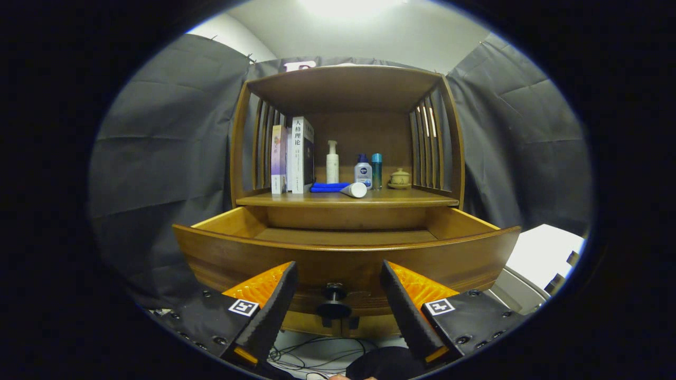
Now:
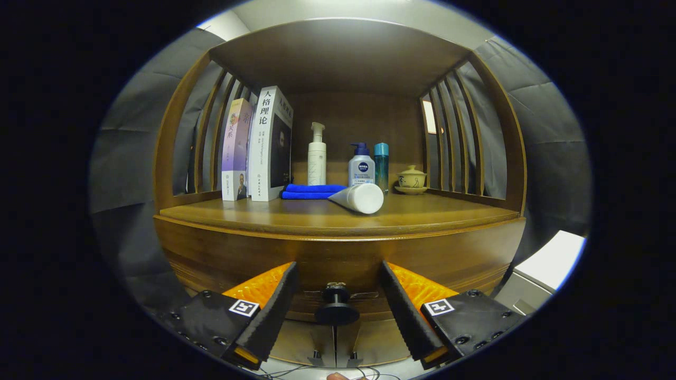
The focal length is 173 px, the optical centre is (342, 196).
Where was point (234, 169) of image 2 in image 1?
[280, 174]
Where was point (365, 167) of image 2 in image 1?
[365, 170]
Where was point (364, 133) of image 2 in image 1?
[367, 143]
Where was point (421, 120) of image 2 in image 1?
[410, 130]
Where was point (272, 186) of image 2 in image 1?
[305, 184]
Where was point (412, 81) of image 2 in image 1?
[401, 102]
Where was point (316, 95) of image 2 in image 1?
[330, 116]
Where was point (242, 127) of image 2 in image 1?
[282, 146]
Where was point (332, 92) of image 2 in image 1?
[342, 112]
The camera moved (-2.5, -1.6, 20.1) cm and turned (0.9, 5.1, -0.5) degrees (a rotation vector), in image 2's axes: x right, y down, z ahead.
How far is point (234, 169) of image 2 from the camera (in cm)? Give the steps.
Match in image 1: (280, 174)
Lens distortion: too large to triangulate
Estimated depth ≈ 27.9 cm
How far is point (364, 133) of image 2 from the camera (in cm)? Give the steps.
Match in image 1: (367, 143)
Lens distortion: too large to triangulate
Estimated depth ≈ 46.9 cm
